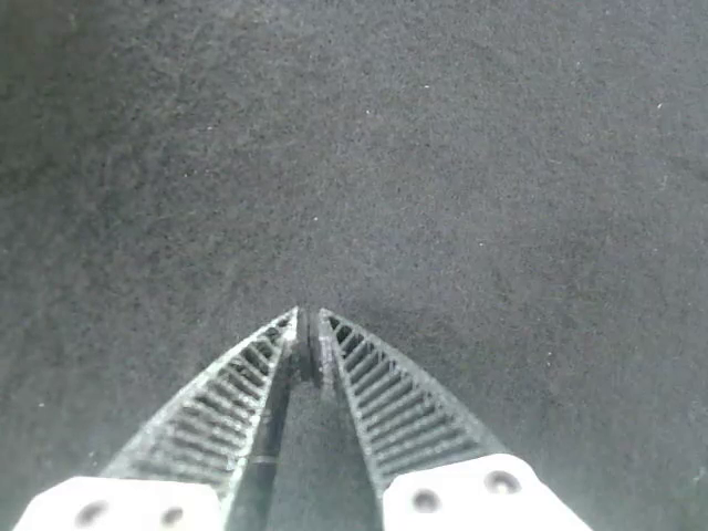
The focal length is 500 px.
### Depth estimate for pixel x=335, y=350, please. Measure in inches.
~4.6 inches

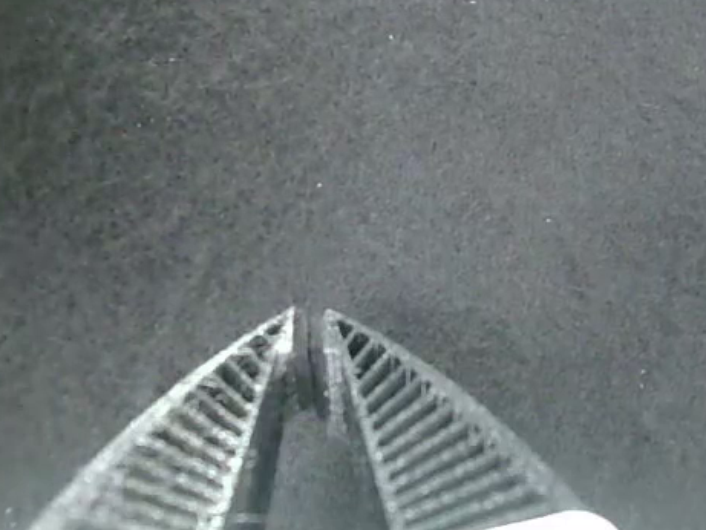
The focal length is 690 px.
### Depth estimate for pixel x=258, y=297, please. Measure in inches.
~6.0 inches

